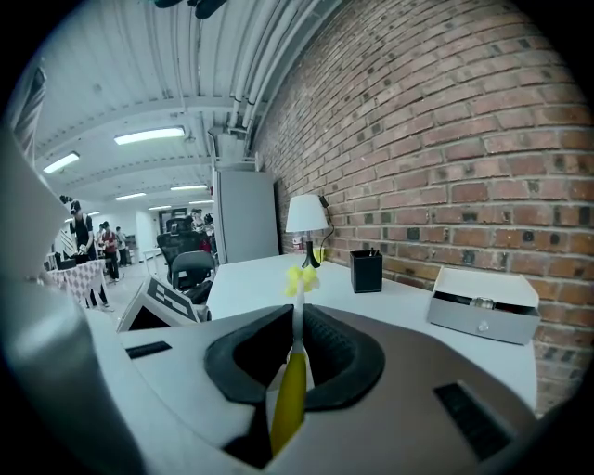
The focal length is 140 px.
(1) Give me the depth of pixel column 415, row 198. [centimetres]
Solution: around 36.4 centimetres
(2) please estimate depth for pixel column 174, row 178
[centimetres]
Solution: around 310.2 centimetres
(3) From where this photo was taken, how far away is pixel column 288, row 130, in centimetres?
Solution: around 104.2 centimetres
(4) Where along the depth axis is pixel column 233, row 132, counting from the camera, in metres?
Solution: around 1.821 metres
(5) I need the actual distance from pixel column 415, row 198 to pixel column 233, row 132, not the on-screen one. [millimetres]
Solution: around 2555 millimetres
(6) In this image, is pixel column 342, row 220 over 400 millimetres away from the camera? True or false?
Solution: true
